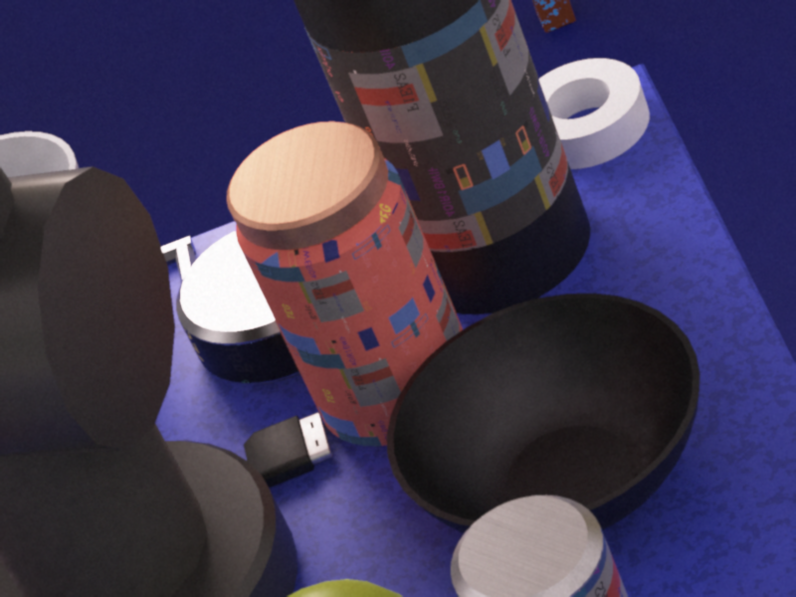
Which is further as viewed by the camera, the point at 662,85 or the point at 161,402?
the point at 662,85

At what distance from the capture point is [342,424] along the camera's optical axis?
1.05 m

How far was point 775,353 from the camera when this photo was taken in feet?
3.36

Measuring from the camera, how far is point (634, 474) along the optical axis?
991 millimetres

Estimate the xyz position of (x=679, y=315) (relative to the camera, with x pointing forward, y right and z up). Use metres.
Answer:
(1.060, 0.125, -0.008)

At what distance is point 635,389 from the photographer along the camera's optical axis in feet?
3.33

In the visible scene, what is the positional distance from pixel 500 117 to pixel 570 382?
0.391ft

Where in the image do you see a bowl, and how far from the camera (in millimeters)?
(547,410), 1033 millimeters

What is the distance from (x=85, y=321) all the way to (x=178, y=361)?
26.7 centimetres

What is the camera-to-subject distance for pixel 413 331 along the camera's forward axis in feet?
3.34

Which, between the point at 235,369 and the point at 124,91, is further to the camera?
the point at 124,91

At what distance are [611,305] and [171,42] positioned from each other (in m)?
1.84

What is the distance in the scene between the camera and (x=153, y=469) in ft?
3.15

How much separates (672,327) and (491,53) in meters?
0.14

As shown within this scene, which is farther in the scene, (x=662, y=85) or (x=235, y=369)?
(x=662, y=85)

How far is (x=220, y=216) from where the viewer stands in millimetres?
2512

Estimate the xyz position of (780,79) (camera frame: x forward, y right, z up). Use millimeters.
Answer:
(2379, 381, 218)

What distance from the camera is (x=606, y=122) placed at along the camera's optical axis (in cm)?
114.8
